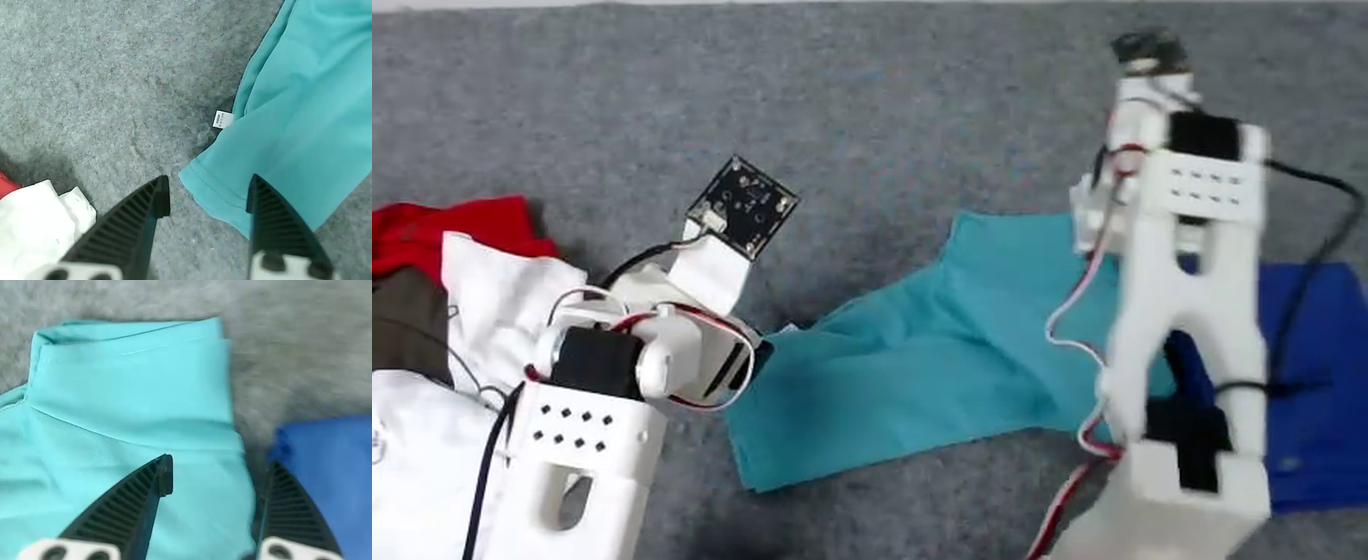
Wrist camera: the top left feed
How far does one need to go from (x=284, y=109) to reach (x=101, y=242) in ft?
0.463

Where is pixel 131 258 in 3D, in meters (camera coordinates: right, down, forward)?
(-0.017, 0.037, 0.082)

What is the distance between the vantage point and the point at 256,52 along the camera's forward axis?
0.213 metres

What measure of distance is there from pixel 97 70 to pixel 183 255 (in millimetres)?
182

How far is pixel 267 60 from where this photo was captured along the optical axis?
201mm

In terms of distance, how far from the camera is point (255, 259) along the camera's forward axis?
7.6 cm

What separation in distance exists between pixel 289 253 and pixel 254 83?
0.483ft

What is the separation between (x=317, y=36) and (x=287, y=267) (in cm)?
17.2

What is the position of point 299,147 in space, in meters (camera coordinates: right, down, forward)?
(0.075, 0.005, 0.172)

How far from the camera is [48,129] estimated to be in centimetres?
25.3

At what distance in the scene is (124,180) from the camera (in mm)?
233

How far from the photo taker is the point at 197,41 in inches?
8.94

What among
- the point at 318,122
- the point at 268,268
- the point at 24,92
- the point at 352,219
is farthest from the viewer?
the point at 24,92

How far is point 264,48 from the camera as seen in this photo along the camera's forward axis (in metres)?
0.210

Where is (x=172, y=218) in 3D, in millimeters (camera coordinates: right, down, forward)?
(-10, 66, 223)

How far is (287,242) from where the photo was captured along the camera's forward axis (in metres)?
0.084

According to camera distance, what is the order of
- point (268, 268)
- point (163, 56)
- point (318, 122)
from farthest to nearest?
point (163, 56) > point (318, 122) > point (268, 268)

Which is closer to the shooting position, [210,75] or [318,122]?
[318,122]

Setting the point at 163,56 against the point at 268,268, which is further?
the point at 163,56

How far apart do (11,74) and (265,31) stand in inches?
9.73

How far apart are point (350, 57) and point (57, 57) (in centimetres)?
24.8

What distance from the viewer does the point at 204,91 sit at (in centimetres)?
22.3
